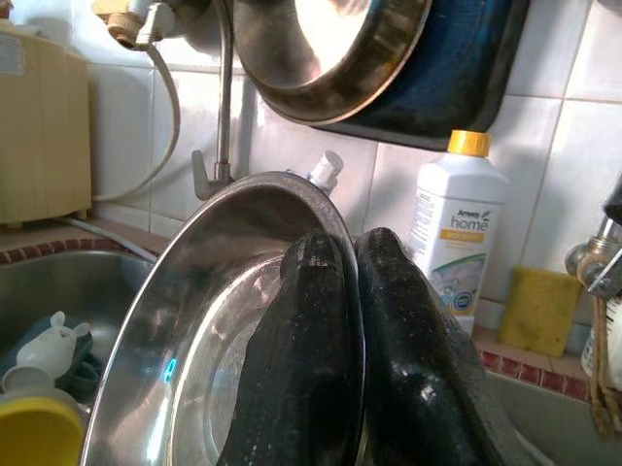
Measure how much further back the spot at pixel <66, 349> is relative to the spot at pixel <583, 389>. Tell me briefly. The spot at pixel <66, 349> is farther by 0.110m.
nearer the camera? the spot at pixel <25, 284> or the spot at pixel <386, 258>
Tell me briefly. The spot at pixel <386, 258> is in front.
What's the z-distance of the spot at pixel <35, 346> from the camera? Tell me briefly. It's 0.473m away.
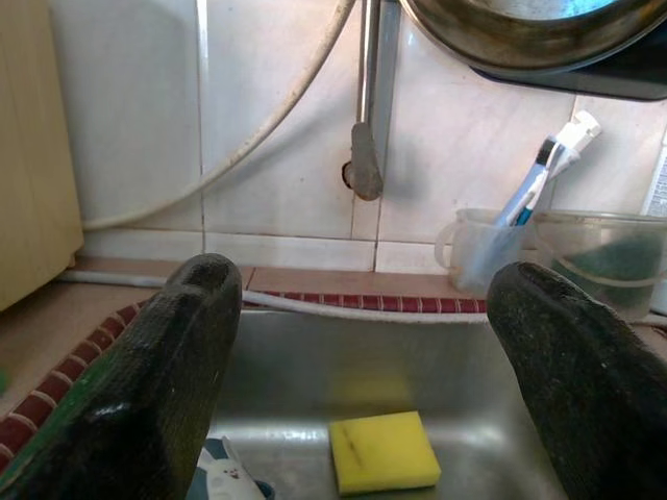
nearer the camera? the spot at pixel <542, 299> or the spot at pixel <229, 25>
Tell me briefly. The spot at pixel <542, 299> is in front.
What's the z-distance of the spot at pixel <430, 127> from the camera? Tell me briefly. It's 0.429m away.
